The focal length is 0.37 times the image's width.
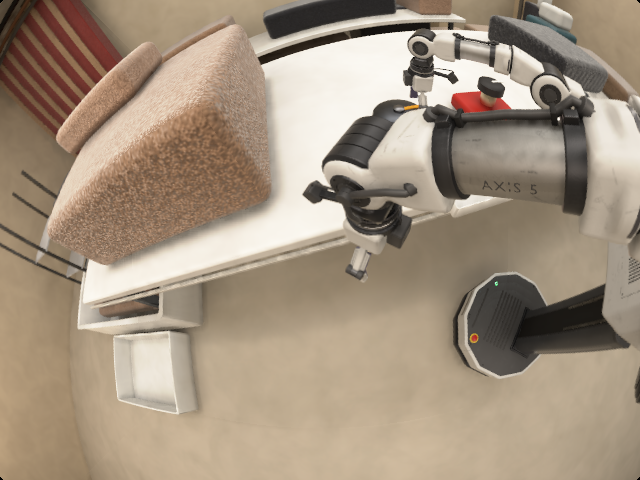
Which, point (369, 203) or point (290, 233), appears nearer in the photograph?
point (369, 203)

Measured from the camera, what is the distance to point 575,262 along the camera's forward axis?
1040 mm

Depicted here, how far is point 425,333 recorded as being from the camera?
1.210m

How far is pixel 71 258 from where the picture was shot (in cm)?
166.6

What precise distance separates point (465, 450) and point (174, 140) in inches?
74.94

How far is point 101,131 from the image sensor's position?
0.623m

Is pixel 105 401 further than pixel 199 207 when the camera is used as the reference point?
Yes

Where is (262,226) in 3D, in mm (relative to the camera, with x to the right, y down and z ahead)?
(-165, -39, 676)

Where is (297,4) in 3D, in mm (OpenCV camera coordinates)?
(-211, -2206, 1465)

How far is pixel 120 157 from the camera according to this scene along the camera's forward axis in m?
0.409

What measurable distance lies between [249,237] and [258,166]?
0.205 meters

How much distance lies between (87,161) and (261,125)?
2.147 ft

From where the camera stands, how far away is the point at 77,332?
190.5 cm

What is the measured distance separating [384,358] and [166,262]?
1.187m

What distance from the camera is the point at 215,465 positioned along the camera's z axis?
1070mm

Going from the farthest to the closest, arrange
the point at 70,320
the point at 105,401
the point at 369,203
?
the point at 70,320 > the point at 105,401 > the point at 369,203

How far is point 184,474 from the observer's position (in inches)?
40.95

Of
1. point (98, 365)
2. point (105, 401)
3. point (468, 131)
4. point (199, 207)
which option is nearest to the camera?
point (468, 131)

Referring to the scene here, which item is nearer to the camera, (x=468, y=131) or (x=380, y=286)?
(x=468, y=131)

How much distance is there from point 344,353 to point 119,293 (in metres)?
1.203

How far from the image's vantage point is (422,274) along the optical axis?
135.2cm

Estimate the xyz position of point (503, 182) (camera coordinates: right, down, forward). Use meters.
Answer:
(0.101, -0.032, 0.102)

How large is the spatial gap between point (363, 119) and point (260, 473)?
190.0cm
